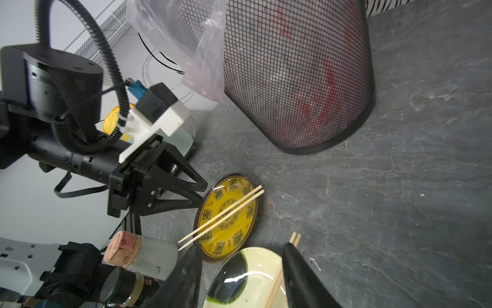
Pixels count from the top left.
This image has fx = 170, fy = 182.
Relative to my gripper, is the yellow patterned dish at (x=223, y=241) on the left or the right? Left.
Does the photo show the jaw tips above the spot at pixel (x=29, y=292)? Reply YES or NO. YES.
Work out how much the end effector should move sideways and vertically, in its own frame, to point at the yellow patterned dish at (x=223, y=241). Left by 32 millimeters, down by 161 millimeters.
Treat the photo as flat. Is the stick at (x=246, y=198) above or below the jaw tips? Above.
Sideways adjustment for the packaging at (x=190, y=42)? Left by 51 millimeters.
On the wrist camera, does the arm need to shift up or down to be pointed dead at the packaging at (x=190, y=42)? Up.
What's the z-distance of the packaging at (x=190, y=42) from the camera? 168 millimeters.
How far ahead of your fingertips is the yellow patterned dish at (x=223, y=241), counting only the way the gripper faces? 132 millimeters.
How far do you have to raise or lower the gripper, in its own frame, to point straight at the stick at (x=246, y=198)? Down by 102 millimeters.
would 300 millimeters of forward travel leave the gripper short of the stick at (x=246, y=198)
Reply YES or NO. NO.
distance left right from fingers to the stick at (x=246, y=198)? Right by 8 millimeters.
